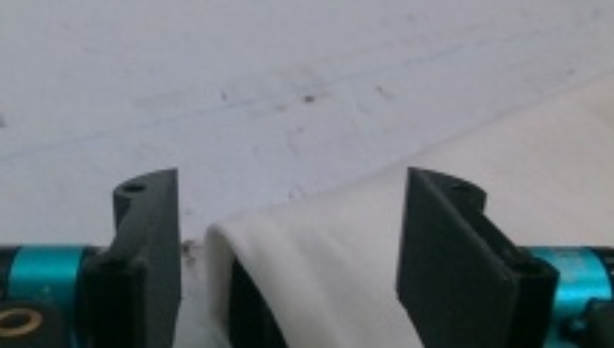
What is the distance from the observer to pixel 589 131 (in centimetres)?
26.4

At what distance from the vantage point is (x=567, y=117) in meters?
0.264

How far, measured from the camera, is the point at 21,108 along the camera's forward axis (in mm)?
157

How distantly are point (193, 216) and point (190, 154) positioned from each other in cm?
2.2

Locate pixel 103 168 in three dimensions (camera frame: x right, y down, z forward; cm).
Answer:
(-5.3, -0.1, 15.5)

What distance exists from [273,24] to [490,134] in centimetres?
8.9

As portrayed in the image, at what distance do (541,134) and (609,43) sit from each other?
0.376 feet

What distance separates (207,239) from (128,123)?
0.052m

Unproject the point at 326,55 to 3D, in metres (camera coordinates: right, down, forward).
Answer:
(0.006, -0.043, 0.227)

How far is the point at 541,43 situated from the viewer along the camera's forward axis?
0.301 meters

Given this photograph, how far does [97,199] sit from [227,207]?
0.034m

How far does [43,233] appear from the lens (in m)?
0.136

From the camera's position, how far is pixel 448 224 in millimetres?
95

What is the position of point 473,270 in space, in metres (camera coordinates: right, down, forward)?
(0.023, 0.013, 0.087)

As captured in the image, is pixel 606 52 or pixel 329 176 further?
pixel 606 52

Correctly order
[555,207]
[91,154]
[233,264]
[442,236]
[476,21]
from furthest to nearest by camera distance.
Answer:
[476,21], [555,207], [91,154], [233,264], [442,236]

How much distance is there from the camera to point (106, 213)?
147 millimetres

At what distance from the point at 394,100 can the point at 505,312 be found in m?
0.152

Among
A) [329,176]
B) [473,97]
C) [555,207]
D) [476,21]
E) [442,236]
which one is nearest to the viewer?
[442,236]

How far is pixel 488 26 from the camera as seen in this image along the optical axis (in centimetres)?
29.0

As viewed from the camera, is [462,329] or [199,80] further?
[199,80]

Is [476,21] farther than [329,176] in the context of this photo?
Yes

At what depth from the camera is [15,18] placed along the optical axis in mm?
178
